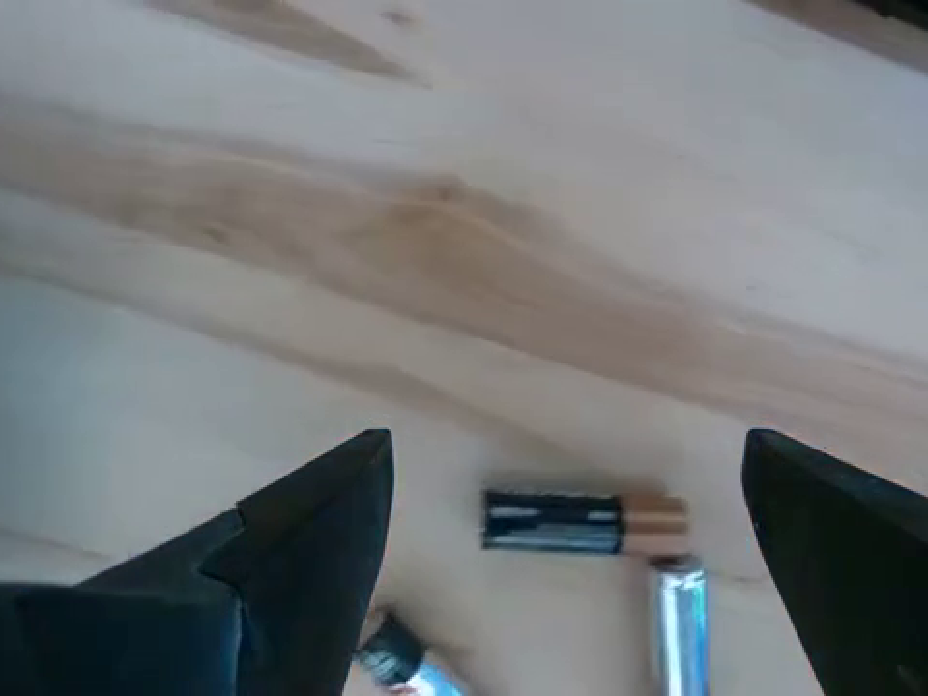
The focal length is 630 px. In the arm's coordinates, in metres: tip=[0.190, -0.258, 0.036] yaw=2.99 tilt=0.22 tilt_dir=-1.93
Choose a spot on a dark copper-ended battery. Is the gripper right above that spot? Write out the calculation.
Dark copper-ended battery: at (565, 522)
Where the gripper would land: (543, 409)
Error right in the image: about 0.005 m
Error up in the image: about -0.027 m
Image right, in the arm's axes = (cos(yaw), sin(yaw)) = (cos(2.99), sin(2.99)) = (-0.989, 0.151)
Image up, in the arm's axes = (-sin(yaw), cos(yaw)) = (-0.151, -0.989)
Move = error right * image right + error up * image up = 0.005 * (-0.989, 0.151) + (-0.027) * (-0.151, -0.989) = (-0.001, 0.027) m
New position = tip + move = (0.190, -0.258) + (-0.001, 0.027) = (0.189, -0.231) m
Length of the move = sqrt((-0.001)^2 + 0.027^2) = 0.027 m
Lined up (within 0.02 m)? 0.027 >= 0.02, so no
